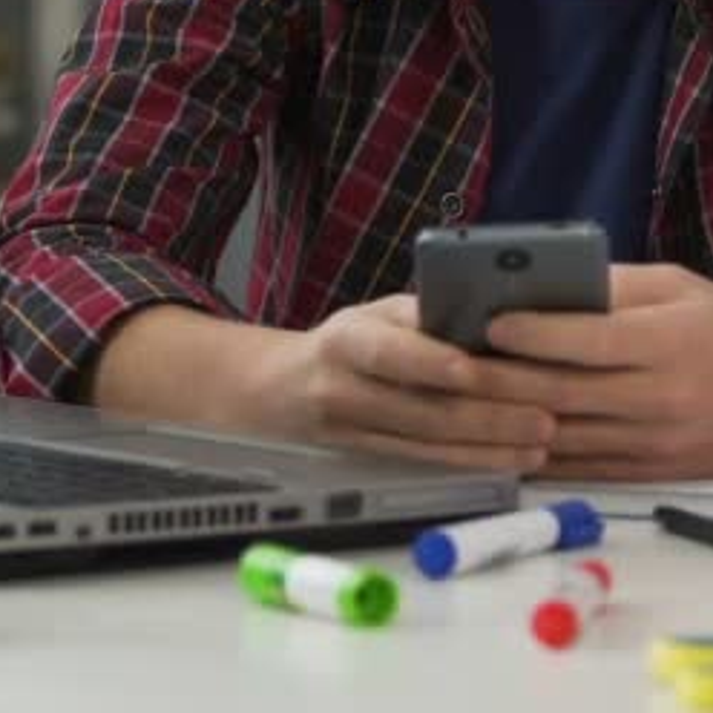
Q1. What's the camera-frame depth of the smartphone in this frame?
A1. 181 cm.

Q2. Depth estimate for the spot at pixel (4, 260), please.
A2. 212 cm.

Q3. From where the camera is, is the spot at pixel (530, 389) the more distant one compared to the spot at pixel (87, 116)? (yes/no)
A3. No.

